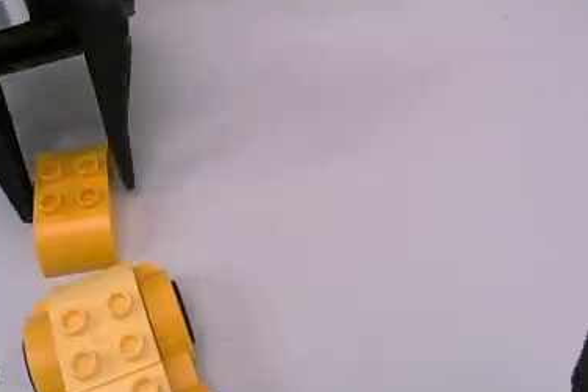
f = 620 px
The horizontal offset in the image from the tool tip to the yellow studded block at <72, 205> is 4 inches to the left.
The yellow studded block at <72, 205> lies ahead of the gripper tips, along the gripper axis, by 6 inches.
